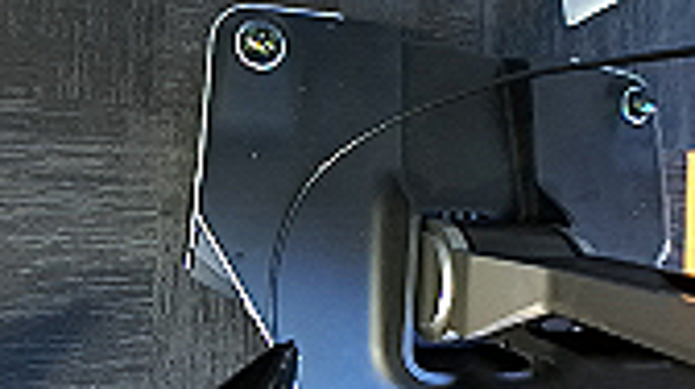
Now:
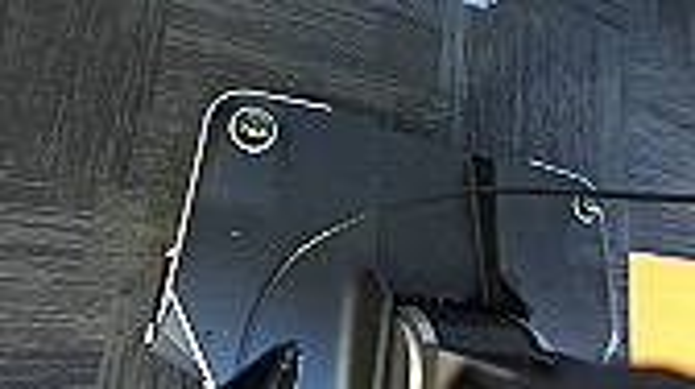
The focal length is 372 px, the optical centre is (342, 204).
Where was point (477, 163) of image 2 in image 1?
[511, 67]
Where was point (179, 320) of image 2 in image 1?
[210, 243]
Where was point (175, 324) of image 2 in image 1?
[208, 247]
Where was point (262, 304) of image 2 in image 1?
[288, 224]
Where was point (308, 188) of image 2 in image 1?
[325, 105]
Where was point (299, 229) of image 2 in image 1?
[319, 147]
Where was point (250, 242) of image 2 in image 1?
[270, 162]
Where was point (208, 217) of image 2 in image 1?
[226, 140]
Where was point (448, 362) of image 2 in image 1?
[482, 266]
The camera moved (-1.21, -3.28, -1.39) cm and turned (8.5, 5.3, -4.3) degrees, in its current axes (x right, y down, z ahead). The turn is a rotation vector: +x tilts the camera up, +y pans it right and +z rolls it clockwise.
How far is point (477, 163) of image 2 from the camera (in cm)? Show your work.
Match in image 1: (511, 67)
Lens distortion: small
Without the rotation = (511, 67) rotated by (-8.5, -5.3, 4.3) degrees = (472, 141)
Disparity in y = 141 − 163 = -22 px
Pixels from centre = 141 − 204 = -63 px
Depth = (focal length × move down − pixels from centre × move ahead) / disparity = (372 × (-3.28) − (-63) × (-1.39)) / (-22) = (-1220.16 − 87.57) / (-22) = -1307.73 / (-22) = 59.4 cm
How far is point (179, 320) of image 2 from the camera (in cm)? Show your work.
Match in image 1: (210, 243)
Lens distortion: small
Without the rotation = (210, 243) rotated by (-8.5, -5.3, 4.3) degrees = (161, 291)
Disparity in y = 291 − 320 = -29 px
Pixels from centre = 291 − 204 = 87 px
Depth = (focal length × move down − pixels from centre × move ahead) / disparity = (372 × (-3.28) − 87 × (-1.39)) / (-29) = (-1220.16 − (-120.93)) / (-29) = -1099.23 / (-29) = 37.9 cm
